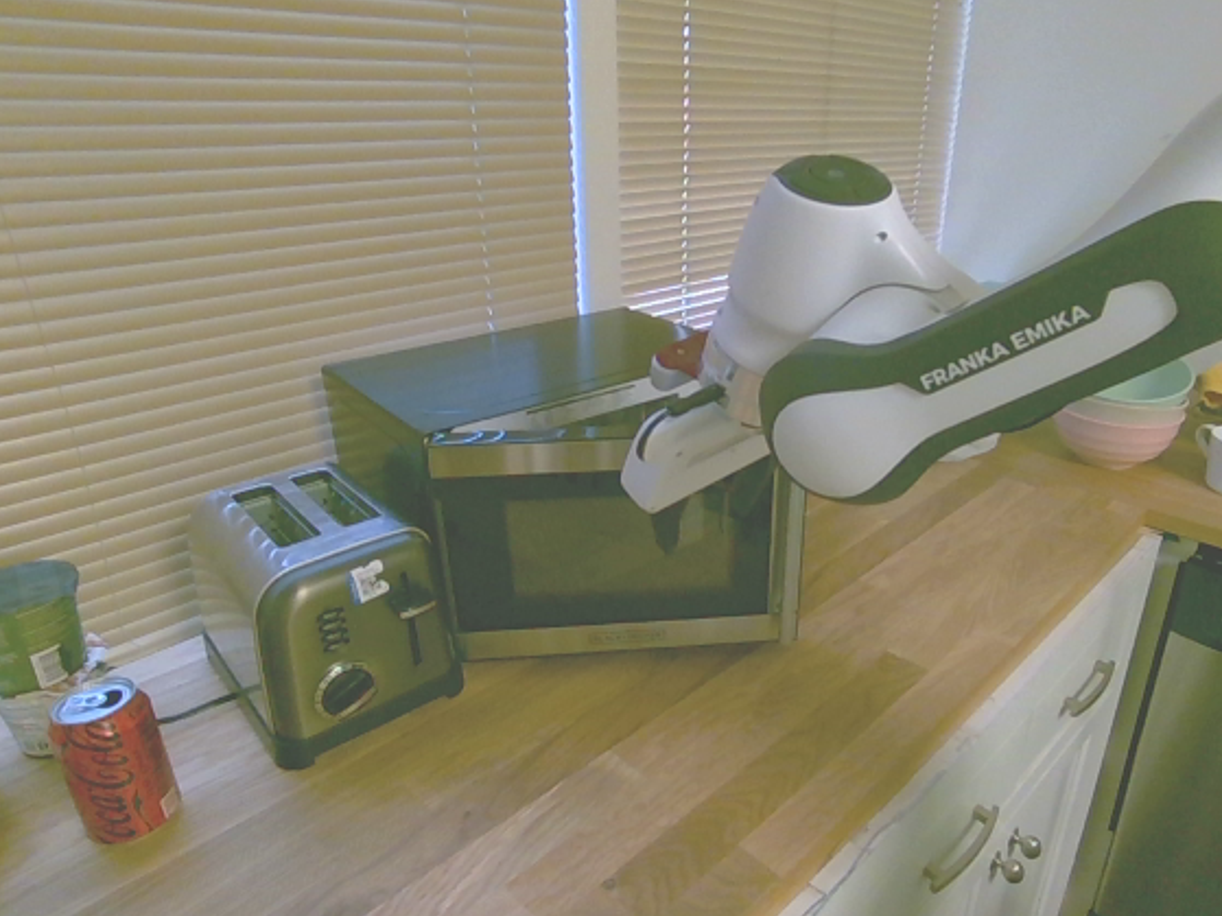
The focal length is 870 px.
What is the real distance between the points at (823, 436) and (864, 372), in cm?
4.1
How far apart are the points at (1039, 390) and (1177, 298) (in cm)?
6.8
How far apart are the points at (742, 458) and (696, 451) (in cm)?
6.4
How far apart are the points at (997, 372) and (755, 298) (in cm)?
18.2
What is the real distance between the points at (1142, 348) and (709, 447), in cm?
31.6
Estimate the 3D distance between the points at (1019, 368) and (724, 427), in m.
0.25
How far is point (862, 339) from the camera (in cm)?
46.4
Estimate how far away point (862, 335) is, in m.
0.47
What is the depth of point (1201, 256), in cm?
34.5
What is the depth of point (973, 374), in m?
0.41
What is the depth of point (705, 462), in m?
0.64
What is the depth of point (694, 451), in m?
0.62
